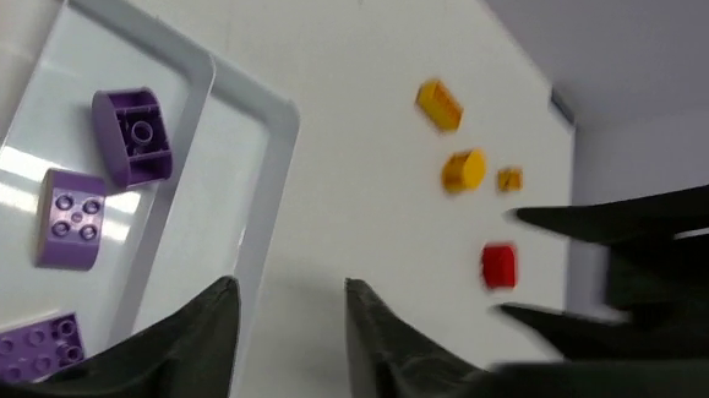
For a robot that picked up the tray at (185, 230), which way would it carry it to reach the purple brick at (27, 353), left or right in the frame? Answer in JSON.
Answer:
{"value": "left"}
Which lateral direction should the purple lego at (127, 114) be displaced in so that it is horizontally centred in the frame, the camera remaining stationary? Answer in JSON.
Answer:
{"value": "right"}
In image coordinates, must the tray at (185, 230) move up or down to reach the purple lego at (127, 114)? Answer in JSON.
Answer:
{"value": "up"}
